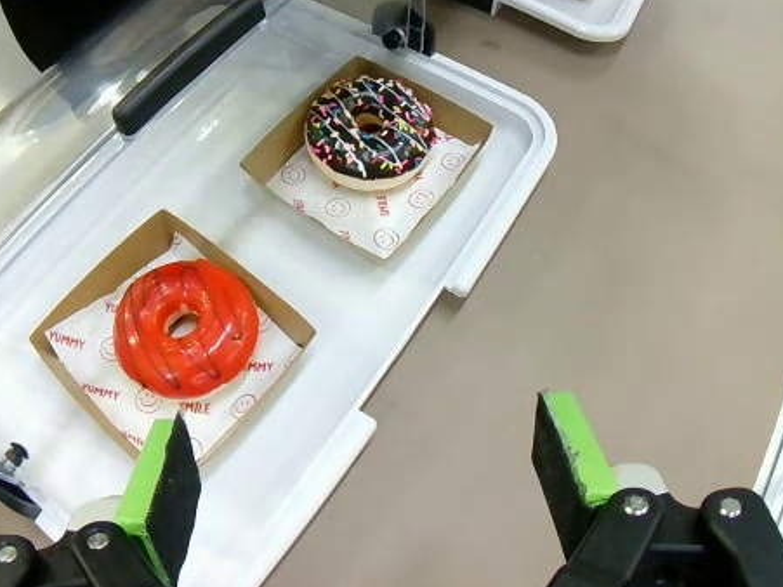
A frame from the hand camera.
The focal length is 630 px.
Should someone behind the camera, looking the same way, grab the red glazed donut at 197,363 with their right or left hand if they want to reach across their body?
right
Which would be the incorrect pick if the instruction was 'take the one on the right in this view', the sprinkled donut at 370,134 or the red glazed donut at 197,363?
the red glazed donut
